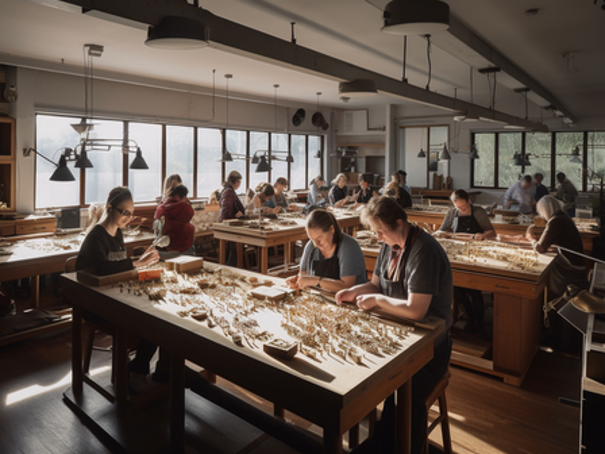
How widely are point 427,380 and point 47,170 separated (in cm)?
704

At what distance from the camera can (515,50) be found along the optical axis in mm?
6239

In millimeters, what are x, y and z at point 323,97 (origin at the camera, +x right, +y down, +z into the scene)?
(476, -2997, 11007)

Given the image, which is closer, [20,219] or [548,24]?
[548,24]

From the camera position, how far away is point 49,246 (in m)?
4.77

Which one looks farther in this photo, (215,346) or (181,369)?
(181,369)

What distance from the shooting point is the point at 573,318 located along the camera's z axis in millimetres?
2500

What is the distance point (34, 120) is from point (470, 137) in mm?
10129

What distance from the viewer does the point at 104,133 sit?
8231 mm

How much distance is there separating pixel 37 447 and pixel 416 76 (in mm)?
7494

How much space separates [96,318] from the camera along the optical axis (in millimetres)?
3327

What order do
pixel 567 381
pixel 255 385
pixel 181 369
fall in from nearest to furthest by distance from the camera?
1. pixel 255 385
2. pixel 181 369
3. pixel 567 381

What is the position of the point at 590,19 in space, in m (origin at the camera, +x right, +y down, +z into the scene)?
(2.97, -2.14, 5.05)

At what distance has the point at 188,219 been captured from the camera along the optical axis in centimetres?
512

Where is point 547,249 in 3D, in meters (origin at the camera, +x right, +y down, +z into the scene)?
(2.28, 0.21, 4.53)

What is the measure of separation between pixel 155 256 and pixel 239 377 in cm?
168

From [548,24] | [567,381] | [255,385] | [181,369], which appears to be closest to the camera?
[255,385]

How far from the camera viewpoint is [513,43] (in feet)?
19.3

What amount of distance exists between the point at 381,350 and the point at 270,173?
10.2 m

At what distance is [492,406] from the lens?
348 cm

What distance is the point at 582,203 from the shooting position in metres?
8.24

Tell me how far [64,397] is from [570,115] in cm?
1091

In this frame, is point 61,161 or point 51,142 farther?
point 51,142
